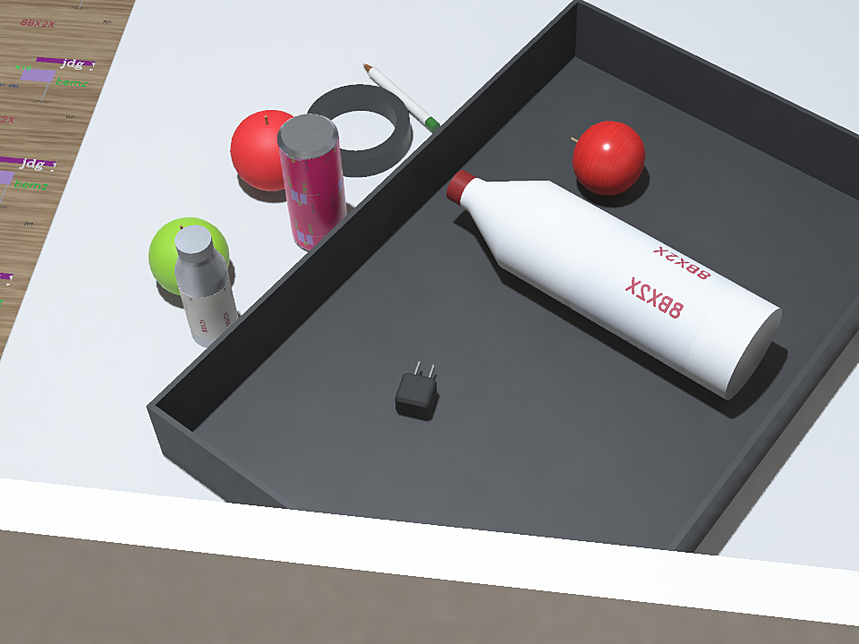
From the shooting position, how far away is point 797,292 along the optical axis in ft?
4.14

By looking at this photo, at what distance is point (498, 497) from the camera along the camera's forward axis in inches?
45.15

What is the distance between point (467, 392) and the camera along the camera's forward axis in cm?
120.7

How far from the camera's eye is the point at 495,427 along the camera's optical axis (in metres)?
1.19

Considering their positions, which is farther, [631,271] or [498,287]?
[498,287]

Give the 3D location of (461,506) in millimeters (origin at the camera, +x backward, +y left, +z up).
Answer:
(-1143, -26, -150)

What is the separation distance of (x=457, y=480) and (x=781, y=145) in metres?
0.47

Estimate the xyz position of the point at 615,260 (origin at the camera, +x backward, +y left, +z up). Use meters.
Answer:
(-1.179, -0.155, 0.051)

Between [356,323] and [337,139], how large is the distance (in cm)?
16.4

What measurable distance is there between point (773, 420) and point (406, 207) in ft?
1.31

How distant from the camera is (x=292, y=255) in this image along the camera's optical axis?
1.30 meters

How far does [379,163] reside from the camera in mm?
1349

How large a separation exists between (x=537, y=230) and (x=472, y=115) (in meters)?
0.17

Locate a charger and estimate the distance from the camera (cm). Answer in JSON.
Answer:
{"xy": [416, 394], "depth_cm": 117.8}

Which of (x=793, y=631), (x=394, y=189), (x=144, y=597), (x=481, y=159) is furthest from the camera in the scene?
(x=481, y=159)

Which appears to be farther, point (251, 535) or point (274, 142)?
point (274, 142)

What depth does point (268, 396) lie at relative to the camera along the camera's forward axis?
3.968 feet

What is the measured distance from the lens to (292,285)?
120.6 centimetres

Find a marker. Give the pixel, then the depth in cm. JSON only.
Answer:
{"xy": [403, 97], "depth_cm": 140.4}
